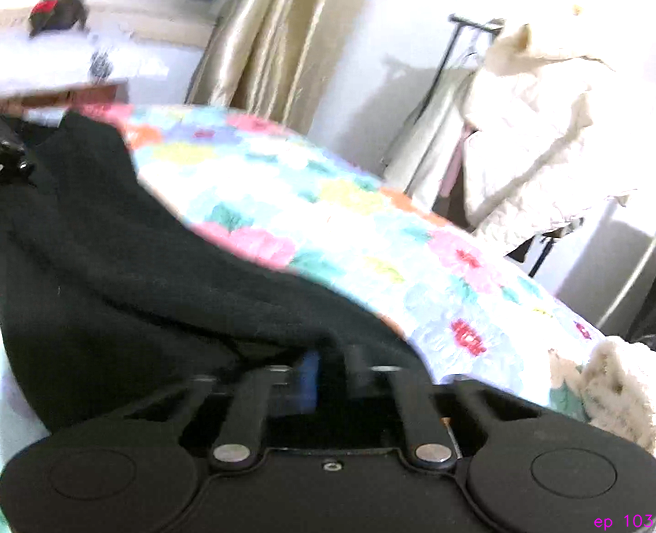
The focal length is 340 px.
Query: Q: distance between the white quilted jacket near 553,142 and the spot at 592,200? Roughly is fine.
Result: They're about 18 centimeters apart.
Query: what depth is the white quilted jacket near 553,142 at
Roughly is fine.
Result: Depth: 67 centimeters.
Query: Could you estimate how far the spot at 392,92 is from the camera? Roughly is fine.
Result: Approximately 124 centimeters.
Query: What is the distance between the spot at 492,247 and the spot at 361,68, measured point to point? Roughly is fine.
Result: About 99 centimeters apart.
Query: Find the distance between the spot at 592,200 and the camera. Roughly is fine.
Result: The camera is 60 centimeters from the spot at 592,200.
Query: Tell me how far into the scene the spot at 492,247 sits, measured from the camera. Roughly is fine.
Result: Somewhere near 74 centimeters.
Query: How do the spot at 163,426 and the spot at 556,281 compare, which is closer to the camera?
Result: That's the spot at 163,426.
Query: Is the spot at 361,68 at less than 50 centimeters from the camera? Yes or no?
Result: No
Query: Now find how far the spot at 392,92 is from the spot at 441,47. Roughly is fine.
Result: Looks like 28 centimeters.
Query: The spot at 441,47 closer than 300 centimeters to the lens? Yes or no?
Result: Yes
